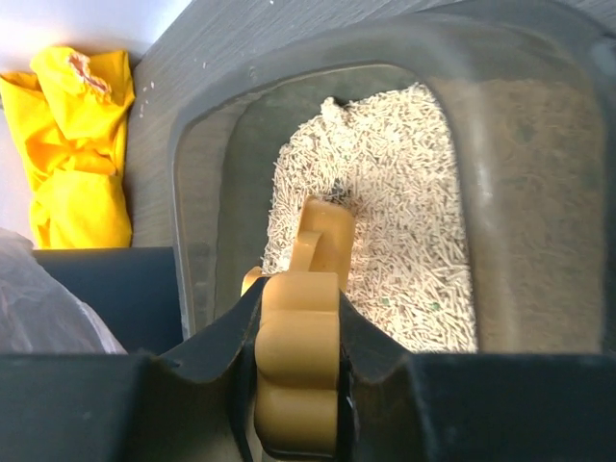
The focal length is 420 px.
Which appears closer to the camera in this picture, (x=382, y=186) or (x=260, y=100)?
(x=382, y=186)

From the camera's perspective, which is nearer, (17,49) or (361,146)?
(361,146)

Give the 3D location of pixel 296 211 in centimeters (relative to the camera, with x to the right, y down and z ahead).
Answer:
(-0.8, -1.4, 30.7)

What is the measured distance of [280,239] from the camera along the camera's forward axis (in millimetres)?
318

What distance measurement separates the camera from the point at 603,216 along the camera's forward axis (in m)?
0.121

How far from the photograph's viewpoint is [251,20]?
15.56 inches

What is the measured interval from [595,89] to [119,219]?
2.110ft

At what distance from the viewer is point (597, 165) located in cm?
12.0

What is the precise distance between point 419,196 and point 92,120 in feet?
2.037

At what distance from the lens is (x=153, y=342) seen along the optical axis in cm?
36.8

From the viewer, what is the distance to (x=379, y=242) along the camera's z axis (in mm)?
245

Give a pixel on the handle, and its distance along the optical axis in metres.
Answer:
[299,357], 0.077 metres

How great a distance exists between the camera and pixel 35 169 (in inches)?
29.91

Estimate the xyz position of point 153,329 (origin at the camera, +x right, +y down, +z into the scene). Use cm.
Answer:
(-14.0, 8.9, 37.2)

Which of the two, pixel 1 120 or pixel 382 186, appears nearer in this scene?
pixel 382 186

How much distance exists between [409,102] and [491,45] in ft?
0.394

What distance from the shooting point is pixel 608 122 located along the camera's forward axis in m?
0.123

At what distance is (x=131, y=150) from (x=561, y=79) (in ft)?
2.161
